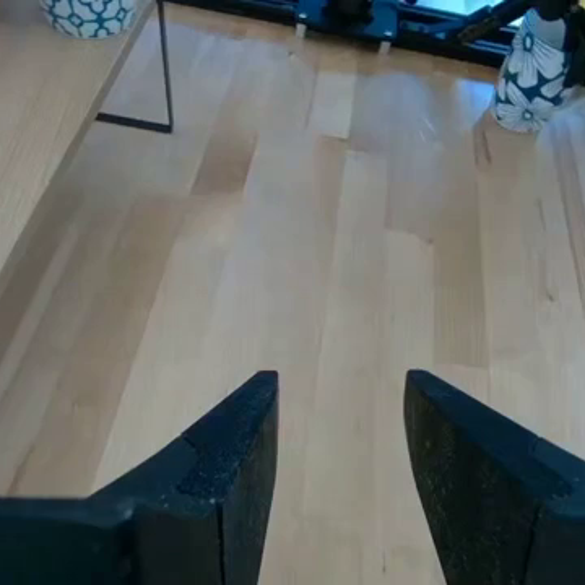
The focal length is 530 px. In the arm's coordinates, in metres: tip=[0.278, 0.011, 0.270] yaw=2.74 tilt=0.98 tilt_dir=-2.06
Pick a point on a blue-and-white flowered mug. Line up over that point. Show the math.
Blue-and-white flowered mug: at (96, 25)
Spot straight below the gripper: (249, 582)
Error right in the image ~ -0.135 m
Error up in the image ~ 0.322 m
Image right, in the arm's axes = (cos(yaw), sin(yaw)) = (cos(2.74), sin(2.74)) = (-0.920, 0.391)
Image up, in the arm's axes = (-sin(yaw), cos(yaw)) = (-0.391, -0.920)
Move = error right * image right + error up * image up = -0.135 * (-0.920, 0.391) + 0.322 * (-0.391, -0.920) = (-0.002, -0.349) m
New position = tip + move = (0.278, 0.011) + (-0.002, -0.349) = (0.276, -0.338) m
Length of the move = sqrt((-0.002)**2 + (-0.349)**2) = 0.349 m
Lined up before the move (within 0.02 m)? 0.349 >= 0.02, so no
